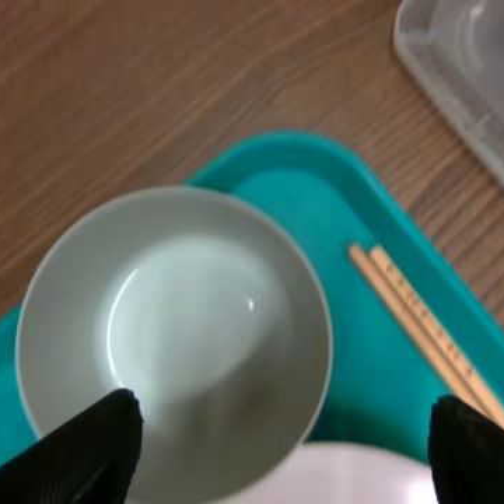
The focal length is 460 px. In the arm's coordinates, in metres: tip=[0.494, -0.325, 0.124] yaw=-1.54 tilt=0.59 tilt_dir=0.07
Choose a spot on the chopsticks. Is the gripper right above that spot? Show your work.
Chopsticks: at (419, 322)
Where the gripper would land: (288, 364)
Gap right in the picture ≈ 0.060 m
Gap up in the picture ≈ 0.018 m
Picture right, in the arm's axes = (cos(yaw), sin(yaw)) = (cos(-1.54), sin(-1.54)) = (0.031, -1.000)
Picture up, in the arm's axes = (-sin(yaw), cos(yaw)) = (1.000, 0.031)
Move = gap right * picture right + gap up * picture up = 0.060 * (0.031, -1.000) + 0.018 * (1.000, 0.031) = (0.020, -0.059) m
Target = tip + move = (0.494, -0.325) + (0.020, -0.059) = (0.514, -0.384) m
Distance to move = sqrt(0.020^2 + (-0.059)^2) = 0.062 m
Lined up (within 0.02 m)? 0.062 >= 0.02, so no
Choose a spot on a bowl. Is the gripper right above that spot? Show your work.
Bowl: at (174, 329)
Where the gripper would land: (288, 364)
Gap right in the picture ≈ -0.056 m
Gap up in the picture ≈ 0.013 m
Picture right, in the arm's axes = (cos(yaw), sin(yaw)) = (cos(-1.54), sin(-1.54)) = (0.031, -1.000)
Picture up, in the arm's axes = (-sin(yaw), cos(yaw)) = (1.000, 0.031)
Move = gap right * picture right + gap up * picture up = -0.056 * (0.031, -1.000) + 0.013 * (1.000, 0.031) = (0.011, 0.056) m
Target = tip + move = (0.494, -0.325) + (0.011, 0.056) = (0.505, -0.269) m
Distance to move = sqrt(0.011^2 + 0.056^2) = 0.057 m
Lined up (within 0.02 m)? 0.057 >= 0.02, so no
